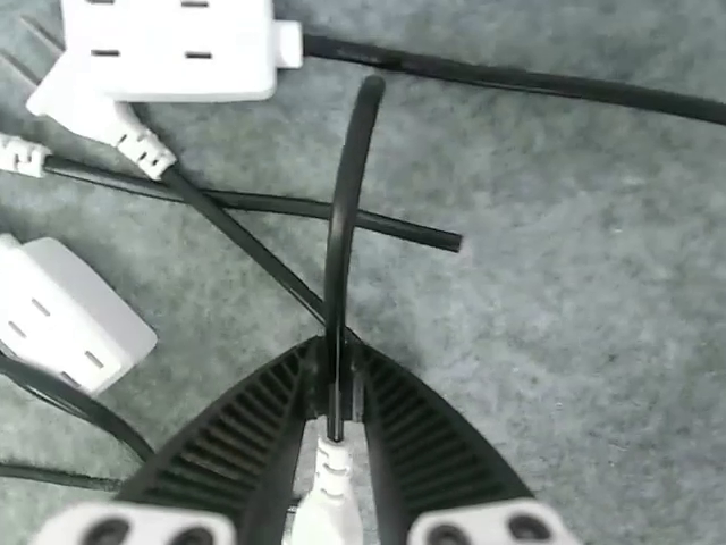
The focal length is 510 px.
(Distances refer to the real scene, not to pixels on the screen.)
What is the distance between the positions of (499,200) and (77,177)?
130 mm

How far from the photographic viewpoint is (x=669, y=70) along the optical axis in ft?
0.48

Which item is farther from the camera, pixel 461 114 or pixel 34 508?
pixel 34 508

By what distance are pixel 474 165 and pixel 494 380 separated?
73mm

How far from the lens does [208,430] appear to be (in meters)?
0.10

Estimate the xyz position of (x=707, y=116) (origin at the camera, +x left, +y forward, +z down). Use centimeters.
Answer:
(-10.1, 14.9, -4.4)

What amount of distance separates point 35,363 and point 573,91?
18.3 centimetres

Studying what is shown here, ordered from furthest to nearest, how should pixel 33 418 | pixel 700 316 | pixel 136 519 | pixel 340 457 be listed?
pixel 33 418 > pixel 700 316 > pixel 340 457 > pixel 136 519

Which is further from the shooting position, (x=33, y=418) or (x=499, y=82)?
(x=33, y=418)

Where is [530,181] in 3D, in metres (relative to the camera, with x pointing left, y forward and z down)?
(-0.052, 0.156, -0.026)

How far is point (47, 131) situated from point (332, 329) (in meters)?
0.12

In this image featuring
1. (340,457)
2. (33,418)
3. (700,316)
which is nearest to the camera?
(340,457)

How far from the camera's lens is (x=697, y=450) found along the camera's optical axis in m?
0.18

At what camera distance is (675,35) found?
0.14 metres

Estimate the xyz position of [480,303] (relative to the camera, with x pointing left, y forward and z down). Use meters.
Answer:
(-0.040, 0.168, 0.012)

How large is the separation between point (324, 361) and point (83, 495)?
0.15m

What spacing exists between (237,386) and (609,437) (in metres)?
0.14

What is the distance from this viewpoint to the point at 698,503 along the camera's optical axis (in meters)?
0.18

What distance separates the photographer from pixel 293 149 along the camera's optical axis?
15.8 centimetres

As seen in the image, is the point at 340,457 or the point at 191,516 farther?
the point at 340,457

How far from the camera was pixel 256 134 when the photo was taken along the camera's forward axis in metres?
0.16

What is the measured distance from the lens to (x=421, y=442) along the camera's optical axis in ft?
0.31

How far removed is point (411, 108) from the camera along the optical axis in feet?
0.50
